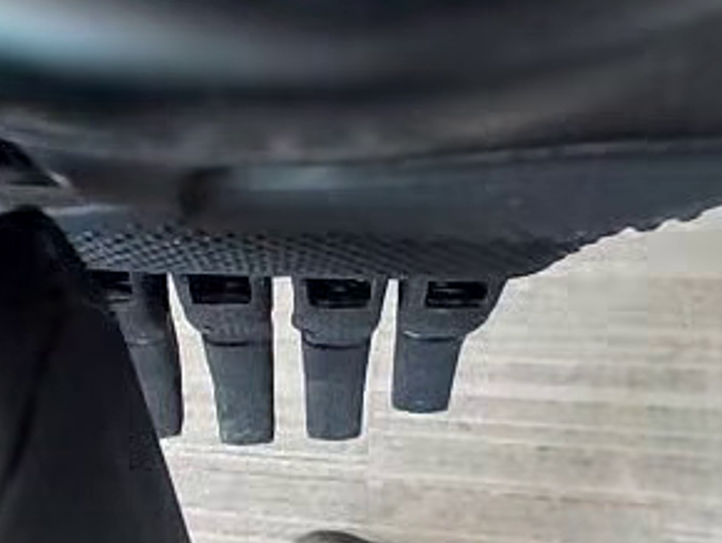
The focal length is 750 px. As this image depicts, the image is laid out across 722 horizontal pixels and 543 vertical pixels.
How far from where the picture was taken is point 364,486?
65.2 cm

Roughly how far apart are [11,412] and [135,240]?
0.094 feet

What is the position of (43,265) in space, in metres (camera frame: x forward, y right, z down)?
(0.064, -0.028, 0.000)

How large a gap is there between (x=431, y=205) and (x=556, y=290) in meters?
0.644

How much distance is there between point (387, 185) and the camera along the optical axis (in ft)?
0.231

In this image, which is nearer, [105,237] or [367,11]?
[367,11]

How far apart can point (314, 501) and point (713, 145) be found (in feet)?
2.065

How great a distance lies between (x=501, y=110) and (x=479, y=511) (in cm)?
62.3

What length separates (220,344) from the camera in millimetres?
142

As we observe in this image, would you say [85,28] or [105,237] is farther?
[105,237]

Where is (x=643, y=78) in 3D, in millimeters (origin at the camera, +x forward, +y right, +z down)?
(63, 23, -15)

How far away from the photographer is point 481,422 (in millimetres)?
664

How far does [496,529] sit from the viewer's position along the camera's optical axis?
633 millimetres

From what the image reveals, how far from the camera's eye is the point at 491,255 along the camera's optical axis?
88 millimetres

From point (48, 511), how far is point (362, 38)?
4.4 centimetres

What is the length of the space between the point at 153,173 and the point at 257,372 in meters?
0.092

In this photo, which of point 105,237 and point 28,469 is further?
point 105,237

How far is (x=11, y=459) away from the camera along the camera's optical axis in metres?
0.055

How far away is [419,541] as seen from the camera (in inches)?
24.77

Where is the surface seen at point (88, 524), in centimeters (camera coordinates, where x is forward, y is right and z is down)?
(6.1, -2.3, 2.2)

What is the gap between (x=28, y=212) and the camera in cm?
6.6
